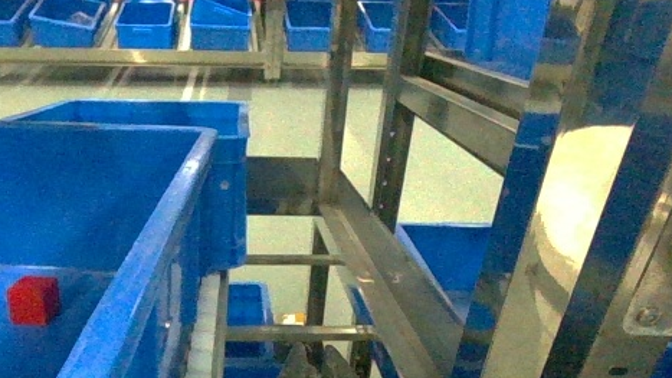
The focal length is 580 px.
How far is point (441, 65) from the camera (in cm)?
88.0
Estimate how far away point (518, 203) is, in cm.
30.2
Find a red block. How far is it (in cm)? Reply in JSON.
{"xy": [33, 299], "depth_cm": 53.7}
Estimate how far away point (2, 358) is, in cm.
49.8
